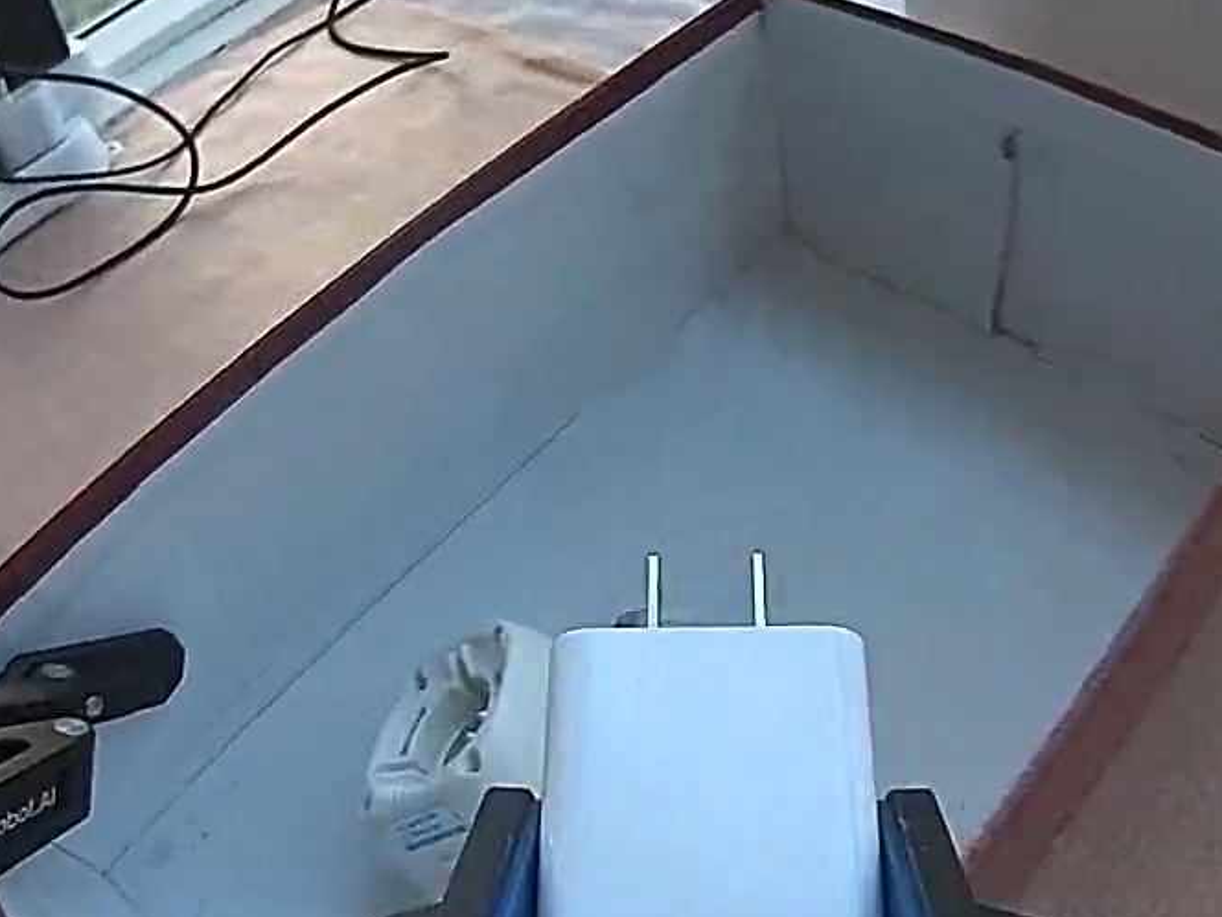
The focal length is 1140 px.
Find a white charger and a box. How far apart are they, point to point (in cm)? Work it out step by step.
White charger: pixel (714, 840), depth ≈ 10.7 cm
Box: pixel (867, 301), depth ≈ 36.3 cm
Gap in the image plane ≈ 11.6 cm
Depth gap = 36.3 - 10.7 = 25.6 cm
Total distance = √(gap in the image plane² + depth gap²) = √(11.6² + 25.6²) = 28.1 cm
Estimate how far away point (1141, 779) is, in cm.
26.0
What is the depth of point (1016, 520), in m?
0.307
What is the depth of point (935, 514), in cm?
31.1
